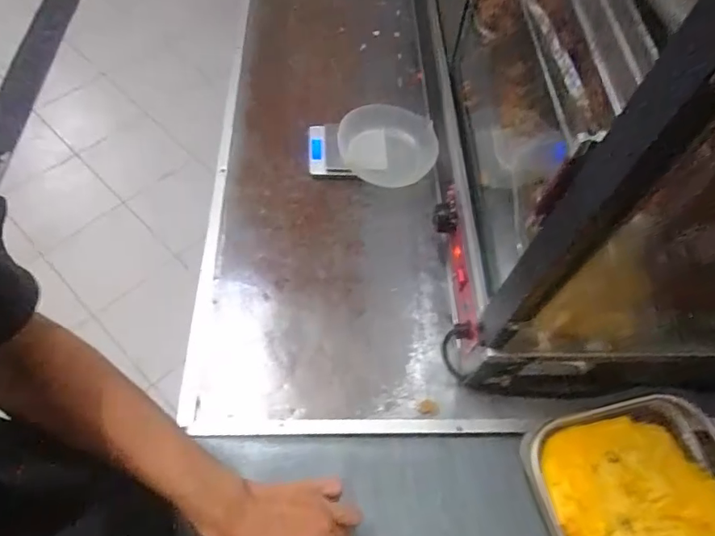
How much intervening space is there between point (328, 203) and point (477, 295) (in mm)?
268

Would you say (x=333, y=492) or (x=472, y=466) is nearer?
(x=333, y=492)

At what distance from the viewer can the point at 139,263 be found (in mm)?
1602

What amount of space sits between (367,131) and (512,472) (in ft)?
1.763

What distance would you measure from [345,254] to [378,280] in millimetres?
64

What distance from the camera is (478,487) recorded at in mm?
567

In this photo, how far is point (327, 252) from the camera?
28.89 inches

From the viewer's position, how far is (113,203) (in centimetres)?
178.9

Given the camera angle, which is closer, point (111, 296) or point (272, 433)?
point (272, 433)

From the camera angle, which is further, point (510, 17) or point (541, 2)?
point (510, 17)

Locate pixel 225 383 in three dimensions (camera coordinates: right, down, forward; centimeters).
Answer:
(-16.4, 14.3, 61.7)

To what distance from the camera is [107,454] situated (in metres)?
0.398

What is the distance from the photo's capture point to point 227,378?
2.035 ft

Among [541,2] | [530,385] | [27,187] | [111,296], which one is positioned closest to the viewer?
[541,2]

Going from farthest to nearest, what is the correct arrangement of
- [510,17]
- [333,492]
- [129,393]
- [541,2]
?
[510,17], [541,2], [333,492], [129,393]

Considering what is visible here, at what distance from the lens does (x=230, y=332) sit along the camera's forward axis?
2.147 ft

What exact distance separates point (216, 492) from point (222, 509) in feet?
0.051

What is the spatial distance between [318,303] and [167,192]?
1.229 m

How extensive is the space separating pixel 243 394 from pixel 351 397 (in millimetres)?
133

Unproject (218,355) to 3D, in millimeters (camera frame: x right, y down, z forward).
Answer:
(-177, 112, 633)

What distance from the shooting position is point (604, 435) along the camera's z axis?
1.903 ft

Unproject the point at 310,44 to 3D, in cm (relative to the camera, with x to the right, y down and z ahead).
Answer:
(-10.2, -48.3, 107.5)

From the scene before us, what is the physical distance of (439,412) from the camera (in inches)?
24.28
